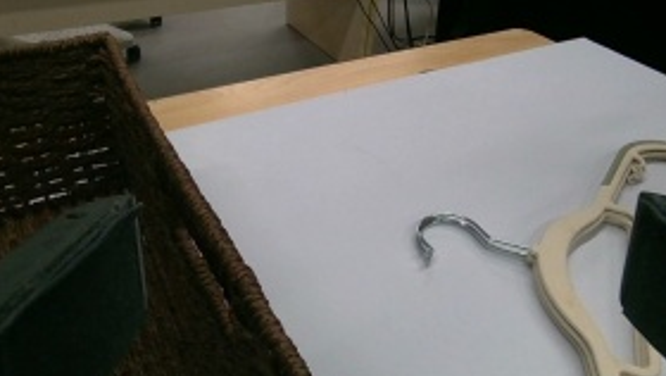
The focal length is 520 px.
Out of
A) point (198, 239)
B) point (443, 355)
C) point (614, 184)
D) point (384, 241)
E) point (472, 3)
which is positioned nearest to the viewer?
point (198, 239)

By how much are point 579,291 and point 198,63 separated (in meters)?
1.78

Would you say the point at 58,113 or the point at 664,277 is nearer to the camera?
the point at 664,277

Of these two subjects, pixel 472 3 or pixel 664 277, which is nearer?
pixel 664 277

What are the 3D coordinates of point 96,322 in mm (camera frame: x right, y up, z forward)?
(-35, -20, 76)

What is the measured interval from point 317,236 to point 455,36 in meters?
1.41

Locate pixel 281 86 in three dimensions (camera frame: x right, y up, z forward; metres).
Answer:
(-0.058, 0.113, 0.579)

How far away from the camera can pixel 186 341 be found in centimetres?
27.7

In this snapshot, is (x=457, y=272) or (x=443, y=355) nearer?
(x=443, y=355)

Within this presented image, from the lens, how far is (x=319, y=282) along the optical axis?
33.2 centimetres

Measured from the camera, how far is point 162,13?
4.720 feet

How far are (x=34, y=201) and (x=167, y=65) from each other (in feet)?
5.37

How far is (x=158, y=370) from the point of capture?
0.27m

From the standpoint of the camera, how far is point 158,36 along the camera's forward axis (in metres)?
2.07

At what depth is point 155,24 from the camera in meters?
2.15

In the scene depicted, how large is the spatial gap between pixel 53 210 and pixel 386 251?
23.5 cm

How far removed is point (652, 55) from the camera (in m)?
1.14

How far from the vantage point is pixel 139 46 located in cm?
189.2

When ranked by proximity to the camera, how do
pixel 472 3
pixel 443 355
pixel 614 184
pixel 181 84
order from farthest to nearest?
pixel 181 84 → pixel 472 3 → pixel 614 184 → pixel 443 355

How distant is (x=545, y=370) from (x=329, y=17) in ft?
6.02

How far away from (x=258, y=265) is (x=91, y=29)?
69.74 inches

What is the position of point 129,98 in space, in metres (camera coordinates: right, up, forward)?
(-0.109, 0.048, 0.274)

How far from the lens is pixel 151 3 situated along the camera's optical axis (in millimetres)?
1410
